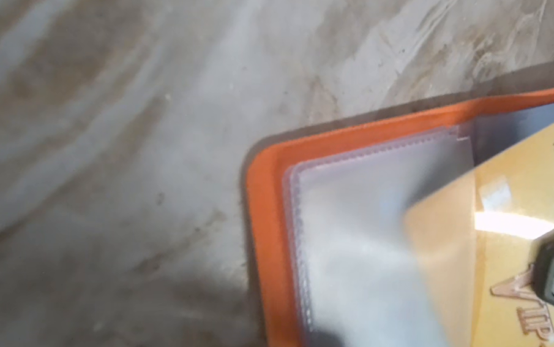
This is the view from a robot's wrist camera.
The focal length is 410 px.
What's the distance from my viewpoint to the gold credit card @ (x=516, y=301)?
Answer:
Around 11.4 centimetres.
What's the distance from my viewpoint to point (x=540, y=117)?
Answer:
Around 11.9 centimetres.
What's the distance from my viewpoint to point (x=468, y=240)?
Answer:
Around 10.8 centimetres.
